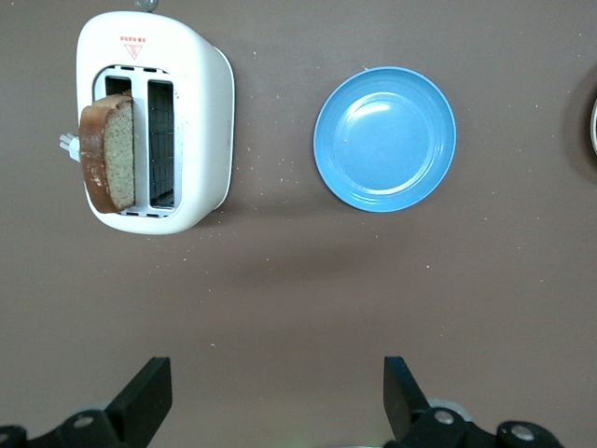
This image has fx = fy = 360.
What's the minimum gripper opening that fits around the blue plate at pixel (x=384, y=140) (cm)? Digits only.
19.8
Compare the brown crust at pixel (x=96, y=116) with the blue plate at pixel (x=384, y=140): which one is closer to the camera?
brown crust
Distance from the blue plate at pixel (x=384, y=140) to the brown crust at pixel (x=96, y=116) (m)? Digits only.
0.365
